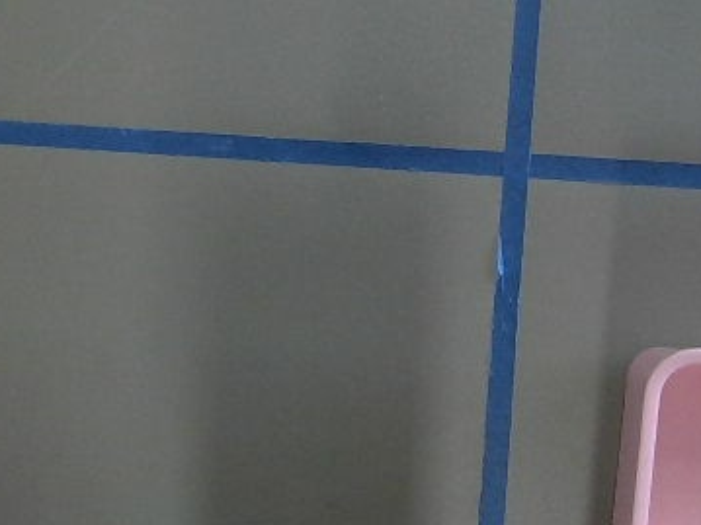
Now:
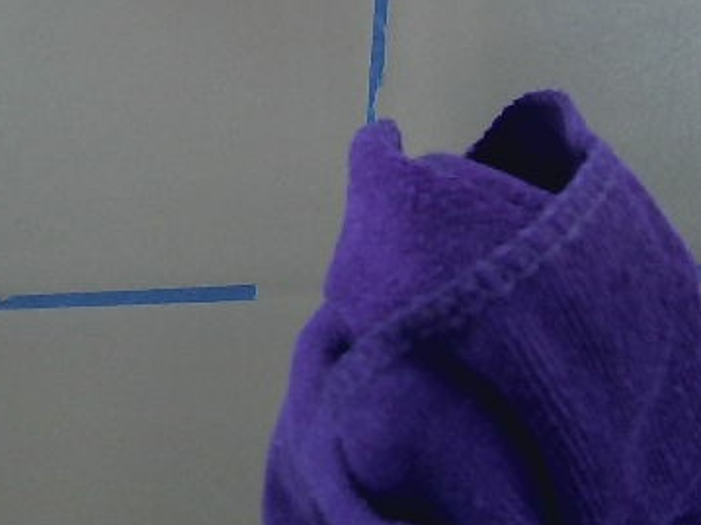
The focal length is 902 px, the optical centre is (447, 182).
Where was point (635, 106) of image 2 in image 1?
out of view
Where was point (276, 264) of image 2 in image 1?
out of view
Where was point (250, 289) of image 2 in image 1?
out of view
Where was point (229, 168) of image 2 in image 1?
out of view
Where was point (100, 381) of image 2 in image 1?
out of view
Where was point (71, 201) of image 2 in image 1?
out of view
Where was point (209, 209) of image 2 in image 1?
out of view
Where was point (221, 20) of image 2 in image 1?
out of view
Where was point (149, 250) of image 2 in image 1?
out of view
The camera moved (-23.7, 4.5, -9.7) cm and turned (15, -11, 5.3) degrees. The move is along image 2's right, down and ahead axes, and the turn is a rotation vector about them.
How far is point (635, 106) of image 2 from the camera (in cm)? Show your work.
Match in image 1: out of view, so can't triangulate
Depth ~ 52.8 cm
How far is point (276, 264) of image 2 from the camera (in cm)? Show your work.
Match in image 1: out of view, so can't triangulate
Depth ~ 56.1 cm
